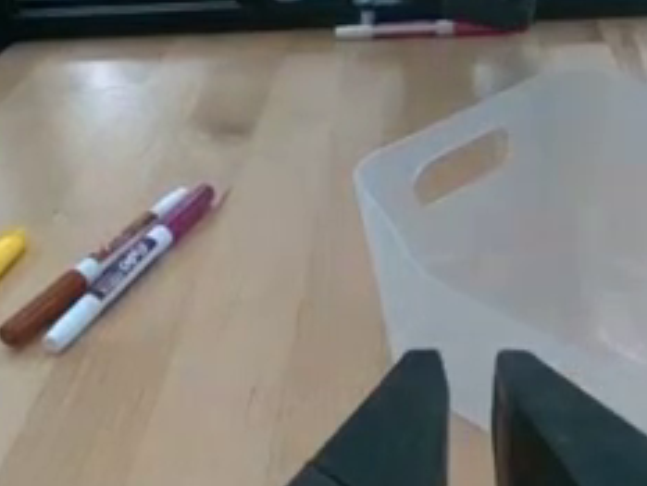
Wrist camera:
Q1. Depth estimate for pixel column 337, row 156, please. (in inches)
A1. About 20.9 in.

Q2. Is the distance from the camera to pixel column 317, row 93 smaller than the distance from the camera to pixel column 48, row 184? Return a boolean.
A2. false

Q3. Of pixel column 134, row 251 and pixel column 170, row 379, which lies nearer to the camera?
A3. Pixel column 170, row 379 is the nearer one.

Q4. How far does pixel column 287, row 348 lie from the point of view of this shot in inches?
A4. 14.5 in from the camera.

